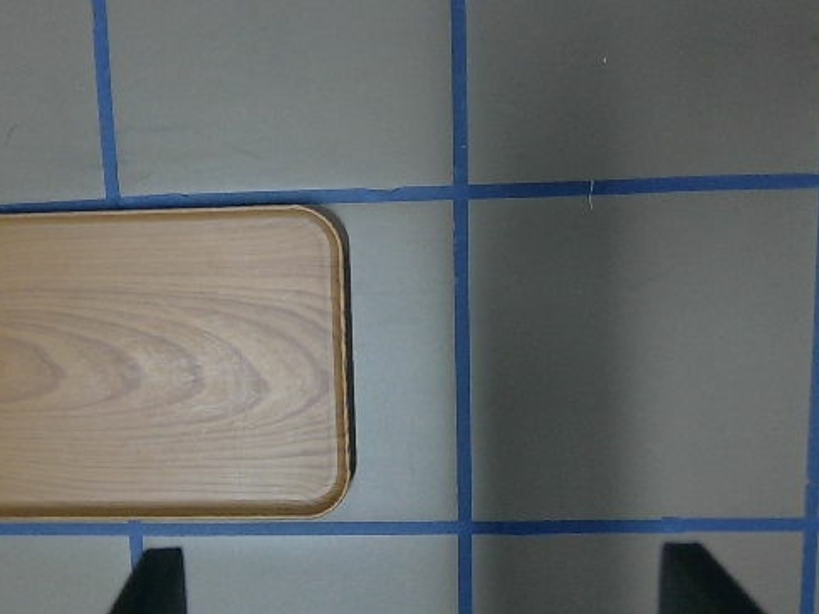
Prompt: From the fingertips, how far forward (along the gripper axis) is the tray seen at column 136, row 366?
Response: Around 15.5 inches

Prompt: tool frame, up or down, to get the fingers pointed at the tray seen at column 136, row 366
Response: Down

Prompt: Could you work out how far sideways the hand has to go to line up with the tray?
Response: 6.7 inches left

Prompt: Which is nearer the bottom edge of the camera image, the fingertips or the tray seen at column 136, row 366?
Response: The fingertips

